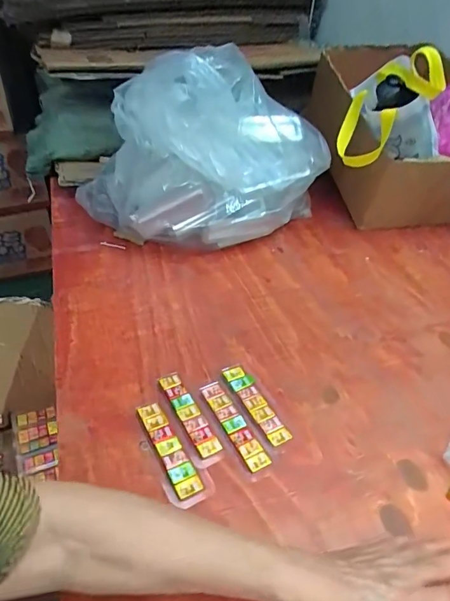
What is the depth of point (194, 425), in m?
0.490
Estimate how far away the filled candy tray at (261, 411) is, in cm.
51.6
